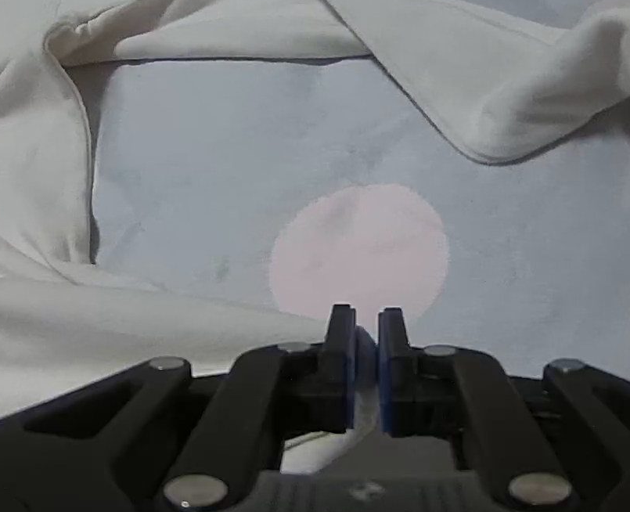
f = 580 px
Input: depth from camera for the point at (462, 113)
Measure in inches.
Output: 9.1 inches
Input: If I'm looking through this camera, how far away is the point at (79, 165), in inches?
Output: 10.5 inches
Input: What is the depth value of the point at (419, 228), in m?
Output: 0.219 metres
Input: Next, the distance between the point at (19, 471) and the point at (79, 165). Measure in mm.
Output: 233 millimetres
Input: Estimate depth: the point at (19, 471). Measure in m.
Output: 0.059 metres
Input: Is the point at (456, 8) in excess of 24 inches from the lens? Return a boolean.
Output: False
